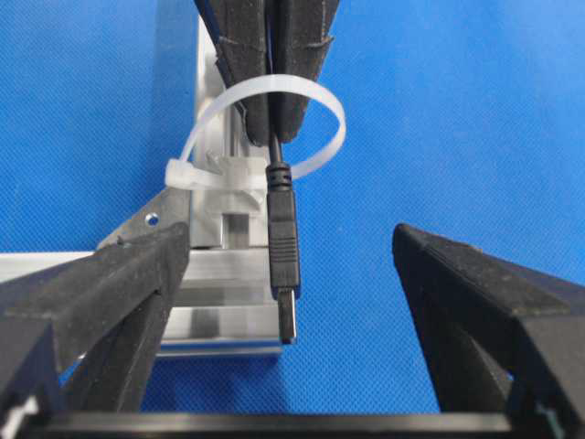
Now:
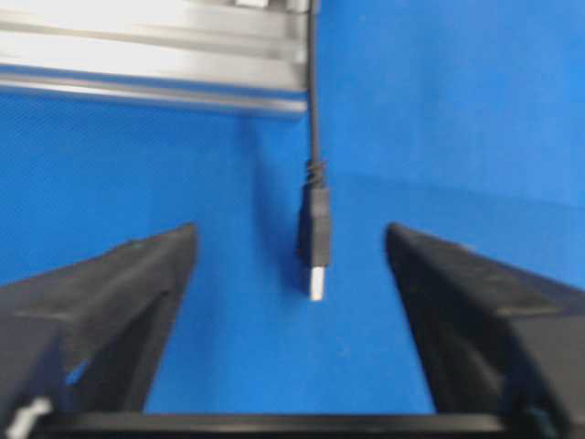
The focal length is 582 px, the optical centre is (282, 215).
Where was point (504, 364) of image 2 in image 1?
on the gripper
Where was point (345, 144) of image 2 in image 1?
[335, 380]
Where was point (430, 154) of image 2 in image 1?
hidden
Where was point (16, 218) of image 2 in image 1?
out of view
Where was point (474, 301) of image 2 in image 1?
on the gripper
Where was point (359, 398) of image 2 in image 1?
out of view
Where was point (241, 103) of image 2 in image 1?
[206, 353]
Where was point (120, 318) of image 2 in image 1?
on the gripper
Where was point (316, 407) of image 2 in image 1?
out of view
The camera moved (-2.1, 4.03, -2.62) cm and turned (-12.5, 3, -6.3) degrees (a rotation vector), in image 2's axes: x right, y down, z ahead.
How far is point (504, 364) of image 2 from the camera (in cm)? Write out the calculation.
Same point in image 1: it moves with the camera, so can't triangulate
Depth ≈ 8.6 cm
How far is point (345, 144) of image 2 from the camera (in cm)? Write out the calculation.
Same point in image 1: (335, 380)
Lens distortion: small
With the camera's turn undone = (335, 380) rotated by (12.5, -3, 6.3) degrees = (292, 252)
Shift in y = 252 - 144 = 108 px
Pixels from centre = 252 - 215 = 37 px
Depth = (focal length * move down - pixels from centre * move ahead) / shift = (582 * 4.03 - 37 * (-2.62)) / 108 = (2345.46 - (-96.94)) / 108 = 2442.4 / 108 = 22.6 cm
